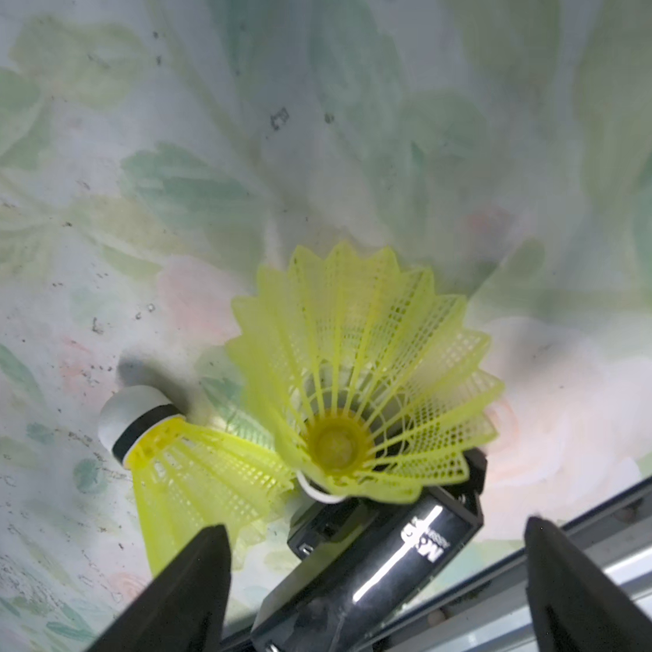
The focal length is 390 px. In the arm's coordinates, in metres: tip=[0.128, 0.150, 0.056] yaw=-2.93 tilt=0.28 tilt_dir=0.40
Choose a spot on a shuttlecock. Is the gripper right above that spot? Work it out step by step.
Shuttlecock: pixel (335, 398)
Going straight down, the gripper lands at: (394, 444)
Offset right in the image ≈ -0.020 m
Offset up in the image ≈ 0.008 m
Image right, in the arm's axes = (cos(yaw), sin(yaw)) = (cos(-2.93), sin(-2.93)) = (-0.978, -0.210)
Image up, in the arm's axes = (-sin(yaw), cos(yaw)) = (0.210, -0.978)
Move = offset right * image right + offset up * image up = -0.020 * (-0.978, -0.210) + 0.008 * (0.210, -0.978) = (0.021, -0.004) m
New position = tip + move = (0.128, 0.150) + (0.021, -0.004) = (0.149, 0.146) m
Distance to move = sqrt(0.021^2 + (-0.004)^2) = 0.021 m
Lined up (within 0.02 m)? 0.021 >= 0.02, so no
